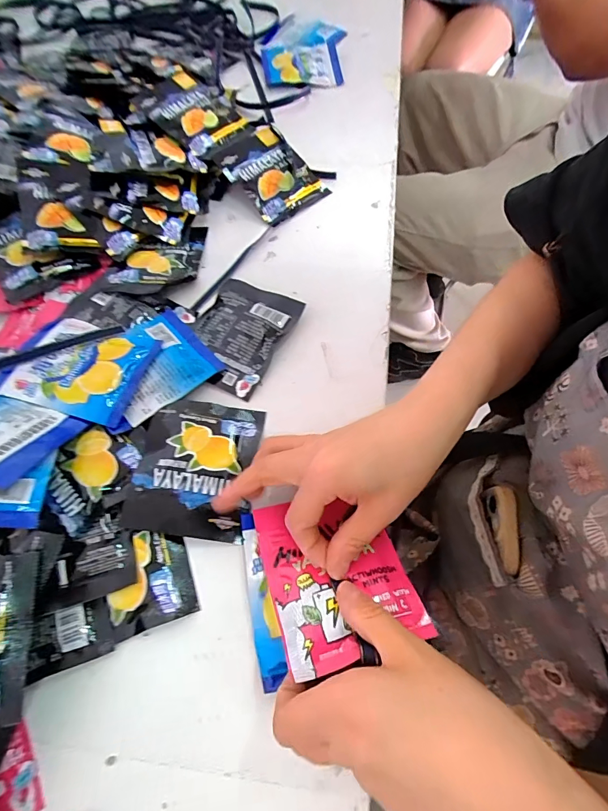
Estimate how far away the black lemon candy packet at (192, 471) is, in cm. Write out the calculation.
Edges: (207, 402), (178, 536)
True size ≈ 10.4 cm
Size in pixels = √((207 - 178)² + (536 - 402)²) = 137 px
Focal length ≈ 390 px
Depth = focal length · true size / size in pixels = 390 · 10.4 / 137 = 29.6 cm
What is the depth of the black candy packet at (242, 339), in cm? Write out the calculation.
Edges: (272, 292), (215, 385)
True size ≈ 9.9 cm
Size in pixels = √((272 - 215)² + (385 - 292)²) = 109 px
Depth = focal length · true size / size in pixels = 390 · 9.9 / 109 = 35.4 cm
